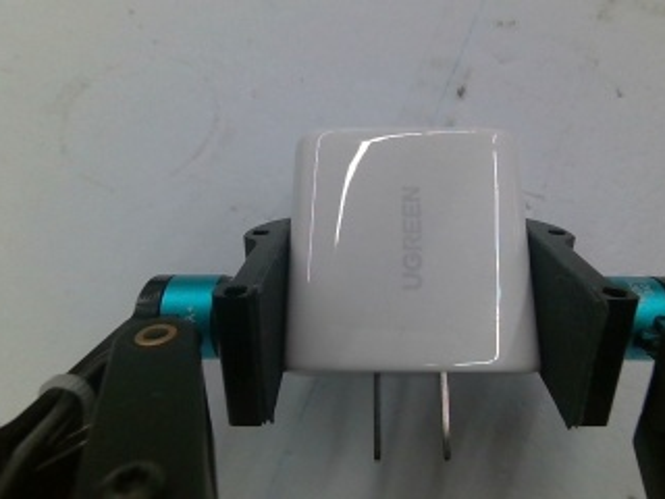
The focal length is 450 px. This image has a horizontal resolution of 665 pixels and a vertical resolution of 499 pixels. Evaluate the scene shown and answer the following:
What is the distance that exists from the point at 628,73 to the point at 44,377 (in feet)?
0.618

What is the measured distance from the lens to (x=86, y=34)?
0.528 ft

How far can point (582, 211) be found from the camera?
0.392 feet

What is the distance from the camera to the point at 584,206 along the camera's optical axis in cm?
12.0

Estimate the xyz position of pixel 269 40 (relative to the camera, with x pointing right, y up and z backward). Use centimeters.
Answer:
(-2.1, 7.0, -15.2)

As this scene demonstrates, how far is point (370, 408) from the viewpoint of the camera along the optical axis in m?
0.108

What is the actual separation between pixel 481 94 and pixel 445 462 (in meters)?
0.105

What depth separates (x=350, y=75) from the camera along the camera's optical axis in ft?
0.470

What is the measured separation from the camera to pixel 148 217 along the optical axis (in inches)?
5.25

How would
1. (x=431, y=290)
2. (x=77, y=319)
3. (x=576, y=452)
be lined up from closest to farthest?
(x=431, y=290) < (x=576, y=452) < (x=77, y=319)

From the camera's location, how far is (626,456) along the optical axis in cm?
9.8

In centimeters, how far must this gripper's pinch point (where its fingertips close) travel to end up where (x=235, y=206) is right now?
5.3

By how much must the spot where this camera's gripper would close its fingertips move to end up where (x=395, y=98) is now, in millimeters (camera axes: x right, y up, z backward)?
(2, 53, -27)

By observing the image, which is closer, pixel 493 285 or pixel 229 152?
pixel 493 285

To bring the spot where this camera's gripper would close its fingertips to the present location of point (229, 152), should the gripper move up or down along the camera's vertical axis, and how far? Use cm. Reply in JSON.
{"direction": "up", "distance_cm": 3.5}

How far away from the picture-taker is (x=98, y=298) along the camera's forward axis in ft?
0.415

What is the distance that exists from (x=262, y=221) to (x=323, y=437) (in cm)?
5.9

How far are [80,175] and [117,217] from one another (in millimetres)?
20

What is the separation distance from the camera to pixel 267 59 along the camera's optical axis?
5.86 inches

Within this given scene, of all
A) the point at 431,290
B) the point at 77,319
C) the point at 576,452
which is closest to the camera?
the point at 431,290

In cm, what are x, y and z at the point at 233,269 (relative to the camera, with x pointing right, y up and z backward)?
(-2.7, -0.5, -12.5)

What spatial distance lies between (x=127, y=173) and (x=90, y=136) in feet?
0.066

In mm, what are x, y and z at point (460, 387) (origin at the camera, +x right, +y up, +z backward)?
(31, -34, -108)

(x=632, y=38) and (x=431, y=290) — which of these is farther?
(x=632, y=38)

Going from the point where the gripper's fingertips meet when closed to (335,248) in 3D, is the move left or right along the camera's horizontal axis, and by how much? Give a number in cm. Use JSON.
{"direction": "left", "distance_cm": 1.8}

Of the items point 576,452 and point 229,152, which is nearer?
point 576,452
